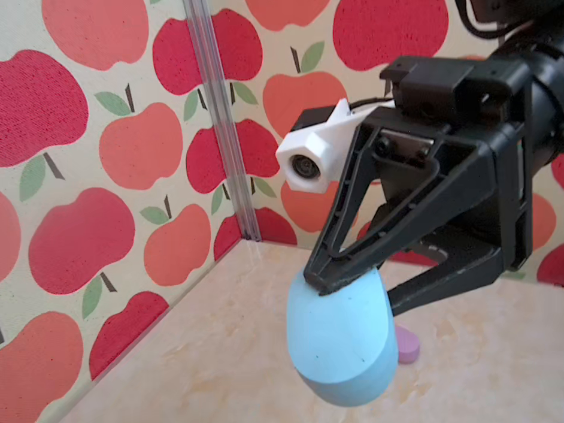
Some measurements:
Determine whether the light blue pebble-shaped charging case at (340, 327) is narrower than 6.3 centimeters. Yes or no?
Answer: Yes.
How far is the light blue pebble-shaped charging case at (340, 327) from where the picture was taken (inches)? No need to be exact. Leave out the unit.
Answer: 5
